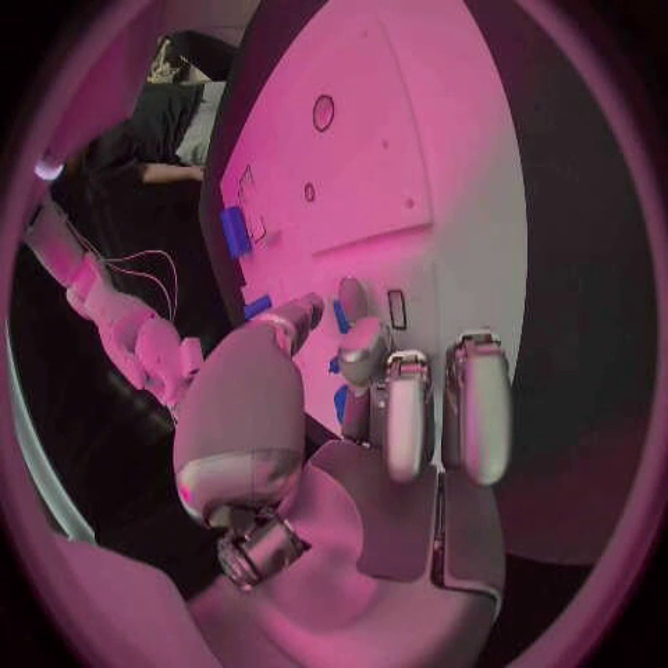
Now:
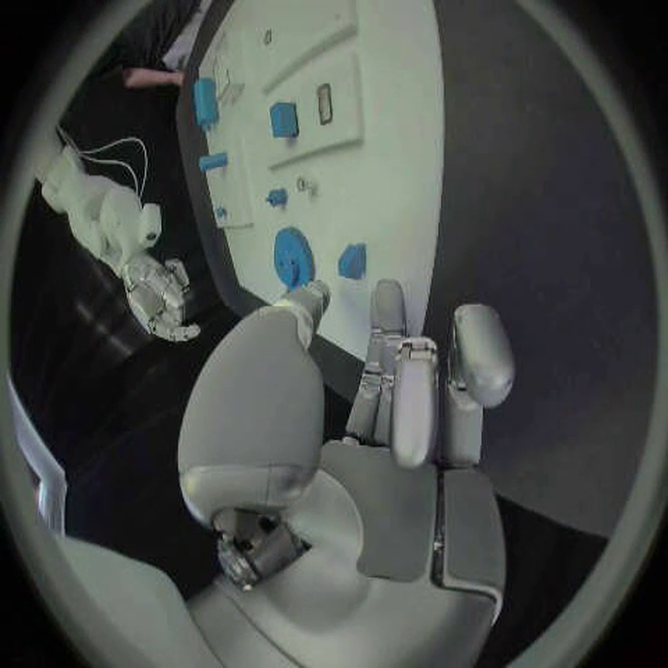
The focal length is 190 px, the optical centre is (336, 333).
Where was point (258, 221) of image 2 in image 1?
[309, 364]
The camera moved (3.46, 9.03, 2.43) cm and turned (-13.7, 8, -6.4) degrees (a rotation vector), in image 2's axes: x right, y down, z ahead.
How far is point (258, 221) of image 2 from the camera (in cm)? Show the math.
Same point in image 1: (309, 364)
Lens distortion: too large to triangulate
Estimated depth: about 23.5 cm
